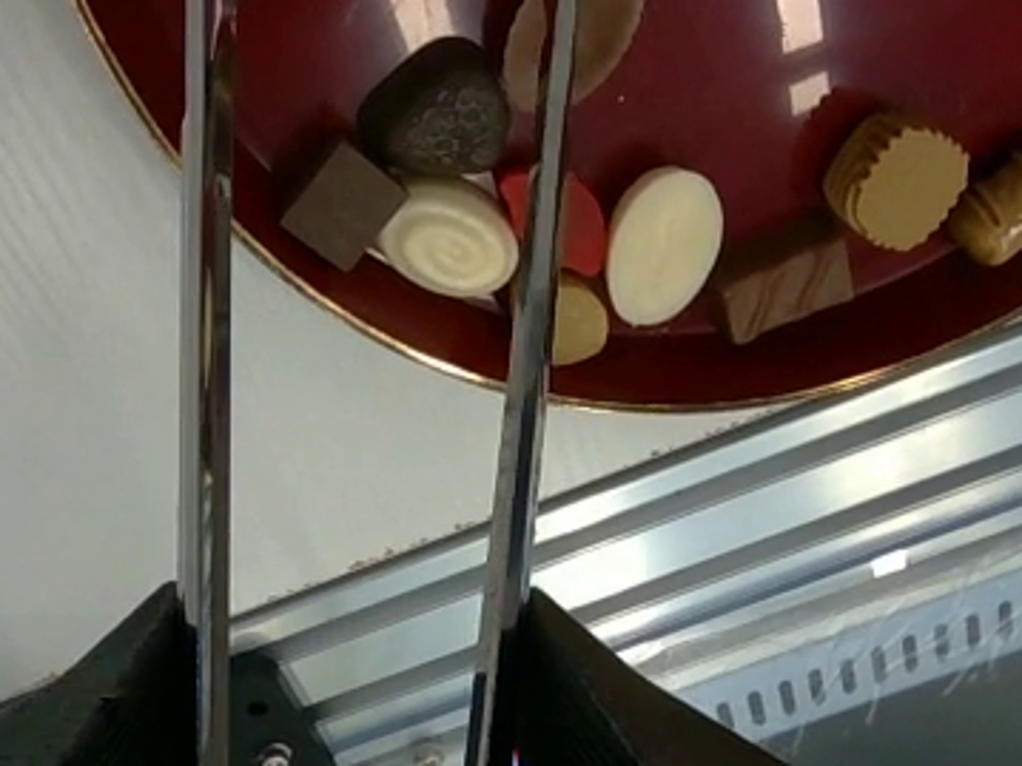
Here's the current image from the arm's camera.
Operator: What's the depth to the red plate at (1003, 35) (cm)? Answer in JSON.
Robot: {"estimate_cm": 26.3}
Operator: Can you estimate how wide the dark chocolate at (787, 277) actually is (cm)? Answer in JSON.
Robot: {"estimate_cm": 2.2}
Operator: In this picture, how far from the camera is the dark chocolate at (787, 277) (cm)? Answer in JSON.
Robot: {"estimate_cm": 27.6}
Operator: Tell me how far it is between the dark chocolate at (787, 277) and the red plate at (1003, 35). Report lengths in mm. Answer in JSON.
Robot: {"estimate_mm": 74}
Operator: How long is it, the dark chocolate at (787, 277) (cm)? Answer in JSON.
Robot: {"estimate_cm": 3.5}
